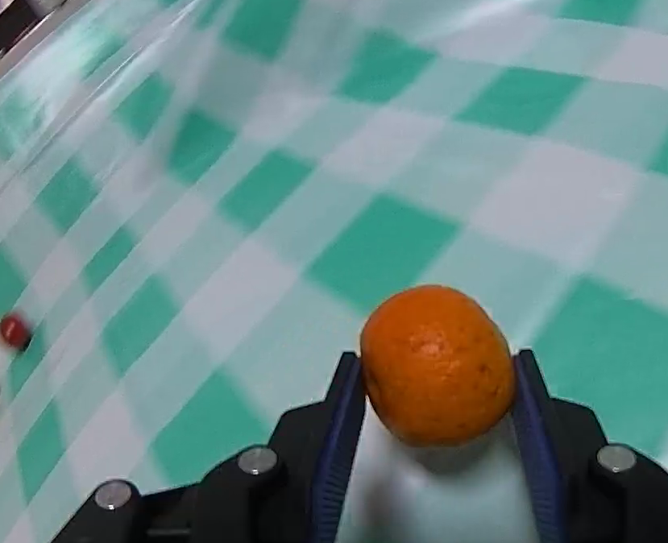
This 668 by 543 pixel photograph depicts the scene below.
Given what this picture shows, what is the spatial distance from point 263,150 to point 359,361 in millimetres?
246

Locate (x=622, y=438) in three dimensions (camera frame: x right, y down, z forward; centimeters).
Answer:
(8.0, 5.0, 11.9)

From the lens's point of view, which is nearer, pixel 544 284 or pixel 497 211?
pixel 544 284

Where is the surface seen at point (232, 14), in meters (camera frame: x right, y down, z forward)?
(-0.088, -0.197, 0.349)

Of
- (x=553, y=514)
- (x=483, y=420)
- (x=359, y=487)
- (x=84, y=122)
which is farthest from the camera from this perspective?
(x=84, y=122)

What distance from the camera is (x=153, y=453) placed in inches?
8.25

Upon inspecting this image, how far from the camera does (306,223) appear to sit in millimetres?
254

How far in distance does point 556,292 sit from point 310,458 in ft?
0.374

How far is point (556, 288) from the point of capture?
160mm

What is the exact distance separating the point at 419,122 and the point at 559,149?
0.087m

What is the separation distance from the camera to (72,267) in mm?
392

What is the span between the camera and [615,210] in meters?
0.165

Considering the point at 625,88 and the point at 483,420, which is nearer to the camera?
the point at 483,420

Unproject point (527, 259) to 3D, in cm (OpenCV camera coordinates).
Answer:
(7.1, -0.4, 17.4)

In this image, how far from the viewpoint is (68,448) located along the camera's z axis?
0.247 m

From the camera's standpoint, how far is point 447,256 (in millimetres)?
195

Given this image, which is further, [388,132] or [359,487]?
[388,132]

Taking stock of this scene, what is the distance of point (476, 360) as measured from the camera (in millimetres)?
101

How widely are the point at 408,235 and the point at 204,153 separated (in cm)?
22.8

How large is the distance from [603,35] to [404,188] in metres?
0.153

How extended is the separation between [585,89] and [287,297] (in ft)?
0.587

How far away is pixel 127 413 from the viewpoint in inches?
9.32

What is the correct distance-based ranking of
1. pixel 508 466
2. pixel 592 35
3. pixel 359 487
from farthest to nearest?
1. pixel 592 35
2. pixel 359 487
3. pixel 508 466
